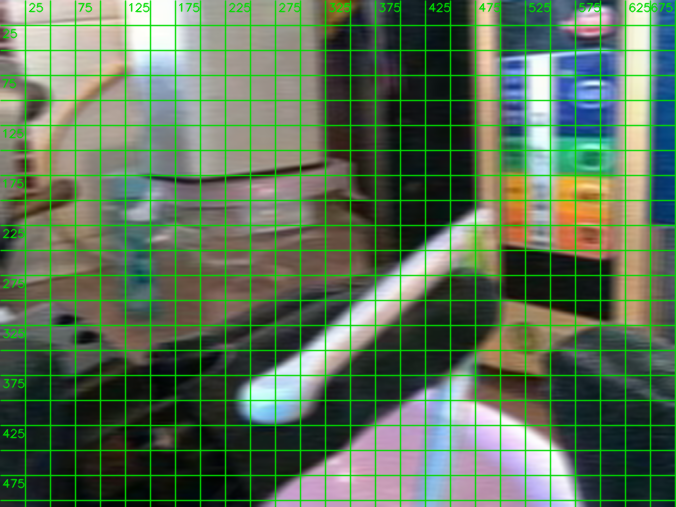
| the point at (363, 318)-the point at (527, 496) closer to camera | the point at (363, 318) |
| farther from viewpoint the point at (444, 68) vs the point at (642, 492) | the point at (444, 68) |
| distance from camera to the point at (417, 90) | 0.482 meters |
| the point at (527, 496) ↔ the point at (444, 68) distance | 0.260 meters |
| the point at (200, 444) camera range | 0.127 meters |
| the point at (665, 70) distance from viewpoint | 0.359 meters |
